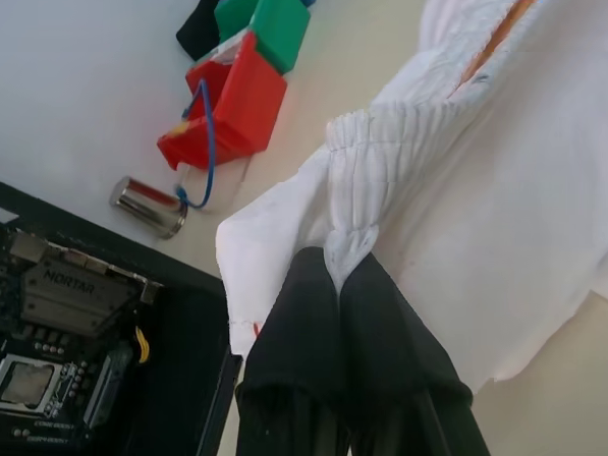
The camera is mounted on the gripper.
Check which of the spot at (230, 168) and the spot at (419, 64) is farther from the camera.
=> the spot at (230, 168)
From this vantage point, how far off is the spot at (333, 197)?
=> 9.2 cm
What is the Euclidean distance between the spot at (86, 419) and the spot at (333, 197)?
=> 39.3 cm
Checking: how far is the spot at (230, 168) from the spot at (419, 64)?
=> 40.6 cm
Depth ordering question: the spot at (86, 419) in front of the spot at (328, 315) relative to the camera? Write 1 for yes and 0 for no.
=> 0
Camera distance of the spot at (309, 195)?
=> 9.4 cm
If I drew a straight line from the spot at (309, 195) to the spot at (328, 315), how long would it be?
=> 3.7 cm
